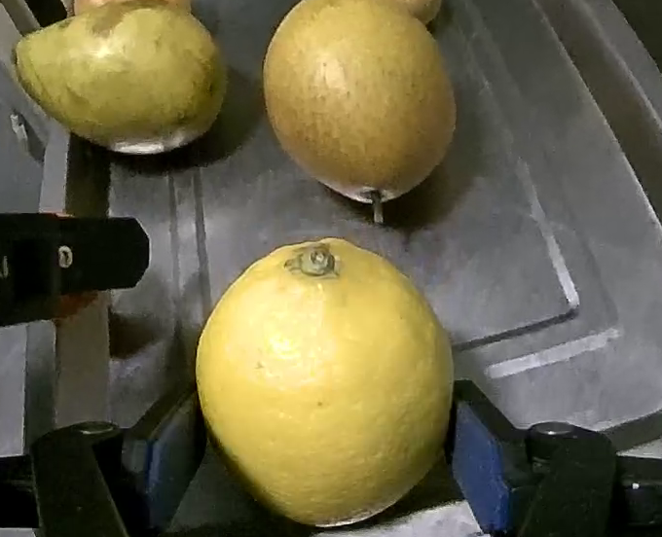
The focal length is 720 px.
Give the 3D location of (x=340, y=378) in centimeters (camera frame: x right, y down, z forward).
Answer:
(0.1, 1.8, 11.7)

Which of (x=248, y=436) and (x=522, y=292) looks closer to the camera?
(x=248, y=436)

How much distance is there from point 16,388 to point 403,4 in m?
1.08

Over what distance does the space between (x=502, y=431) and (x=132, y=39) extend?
0.549 feet

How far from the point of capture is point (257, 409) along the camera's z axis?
0.12m

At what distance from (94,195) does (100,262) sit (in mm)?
110

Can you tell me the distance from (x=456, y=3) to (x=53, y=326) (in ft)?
0.61

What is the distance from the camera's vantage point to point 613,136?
21.6 cm

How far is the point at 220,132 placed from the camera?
0.832 feet

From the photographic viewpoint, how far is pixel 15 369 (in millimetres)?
1147

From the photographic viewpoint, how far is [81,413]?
7.67 inches

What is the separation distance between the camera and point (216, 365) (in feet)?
0.41

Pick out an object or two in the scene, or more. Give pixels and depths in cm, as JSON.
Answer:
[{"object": "lemon", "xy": [324, 379], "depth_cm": 11.7}, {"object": "pear", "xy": [358, 88], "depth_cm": 18.7}]

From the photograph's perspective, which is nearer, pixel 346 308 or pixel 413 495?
pixel 346 308

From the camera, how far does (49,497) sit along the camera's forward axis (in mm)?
78

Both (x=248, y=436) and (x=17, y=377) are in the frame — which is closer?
(x=248, y=436)

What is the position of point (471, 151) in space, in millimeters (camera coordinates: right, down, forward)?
(45, -37, 226)

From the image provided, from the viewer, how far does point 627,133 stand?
0.693 ft
